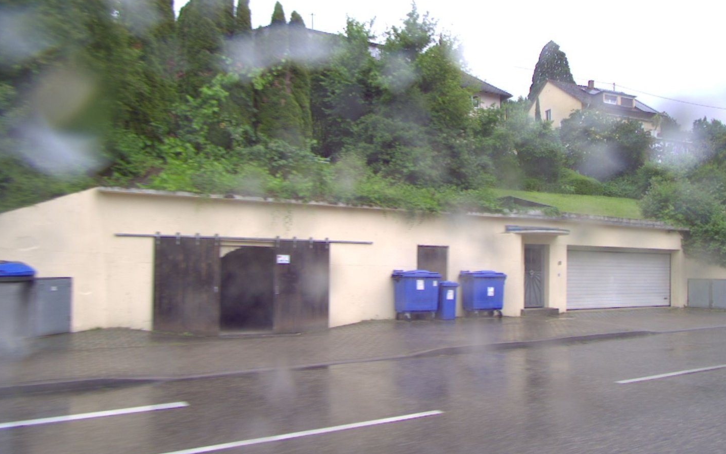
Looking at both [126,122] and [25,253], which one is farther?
[126,122]

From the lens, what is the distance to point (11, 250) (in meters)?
9.39

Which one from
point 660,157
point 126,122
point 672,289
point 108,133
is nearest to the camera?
point 108,133

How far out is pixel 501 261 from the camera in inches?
610

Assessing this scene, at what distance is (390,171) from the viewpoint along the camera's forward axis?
1611 cm

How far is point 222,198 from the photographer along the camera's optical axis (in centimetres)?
1239

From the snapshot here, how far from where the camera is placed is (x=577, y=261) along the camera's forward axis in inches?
694

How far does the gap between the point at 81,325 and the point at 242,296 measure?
28.8 ft

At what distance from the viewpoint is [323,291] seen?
1330 cm

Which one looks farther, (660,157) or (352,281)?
(660,157)

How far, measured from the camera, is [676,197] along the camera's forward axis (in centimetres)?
2018

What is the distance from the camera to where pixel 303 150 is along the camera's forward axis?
15.2 meters

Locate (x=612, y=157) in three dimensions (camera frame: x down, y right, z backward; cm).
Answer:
(-542, 2033, -4107)

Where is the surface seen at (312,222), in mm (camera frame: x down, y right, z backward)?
(-115, -1331, -13269)

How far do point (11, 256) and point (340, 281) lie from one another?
7.41 meters

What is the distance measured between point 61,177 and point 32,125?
104 inches

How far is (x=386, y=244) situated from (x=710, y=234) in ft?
44.9

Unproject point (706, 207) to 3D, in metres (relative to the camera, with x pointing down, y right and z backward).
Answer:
(-0.73, 13.65, -19.97)

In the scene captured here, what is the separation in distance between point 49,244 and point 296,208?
218 inches

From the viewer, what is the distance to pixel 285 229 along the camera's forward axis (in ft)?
42.7

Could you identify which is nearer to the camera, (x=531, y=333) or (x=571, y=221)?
(x=531, y=333)

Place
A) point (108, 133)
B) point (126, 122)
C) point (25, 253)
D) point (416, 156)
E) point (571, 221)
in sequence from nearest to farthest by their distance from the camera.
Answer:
1. point (25, 253)
2. point (108, 133)
3. point (126, 122)
4. point (416, 156)
5. point (571, 221)

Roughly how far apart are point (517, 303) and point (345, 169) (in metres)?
6.69
